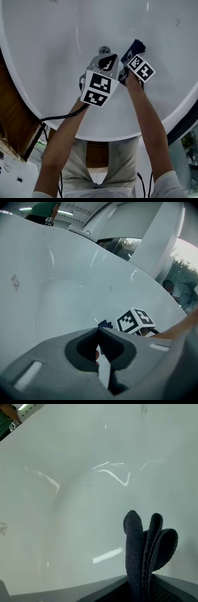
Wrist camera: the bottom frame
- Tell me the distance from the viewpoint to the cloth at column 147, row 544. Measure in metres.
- 0.082 m, roughly.
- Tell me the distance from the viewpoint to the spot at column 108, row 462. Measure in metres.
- 0.553 m, roughly.
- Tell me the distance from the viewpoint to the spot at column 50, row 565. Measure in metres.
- 0.355 m, roughly.
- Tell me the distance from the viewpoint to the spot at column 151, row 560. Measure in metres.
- 0.074 m, roughly.
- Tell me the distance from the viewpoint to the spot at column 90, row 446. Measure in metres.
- 0.585 m, roughly.
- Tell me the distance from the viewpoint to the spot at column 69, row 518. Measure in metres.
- 0.464 m, roughly.
